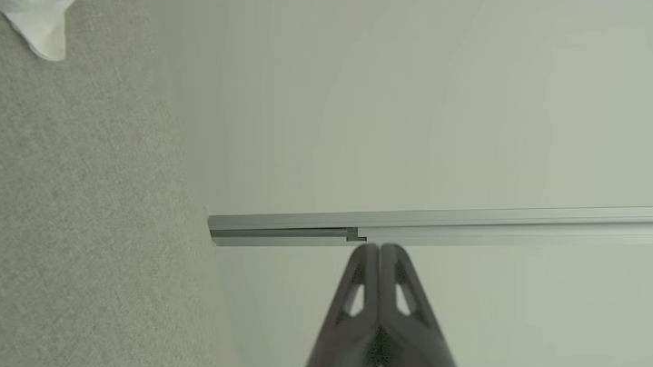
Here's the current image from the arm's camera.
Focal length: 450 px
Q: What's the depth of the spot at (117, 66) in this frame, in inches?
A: approximately 11.5 inches
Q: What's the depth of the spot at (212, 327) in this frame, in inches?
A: approximately 16.0 inches
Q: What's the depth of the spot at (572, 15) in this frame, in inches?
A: approximately 23.3 inches
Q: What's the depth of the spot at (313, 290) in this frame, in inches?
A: approximately 31.4 inches
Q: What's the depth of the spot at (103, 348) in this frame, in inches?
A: approximately 9.8 inches
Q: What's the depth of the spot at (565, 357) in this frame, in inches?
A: approximately 30.8 inches
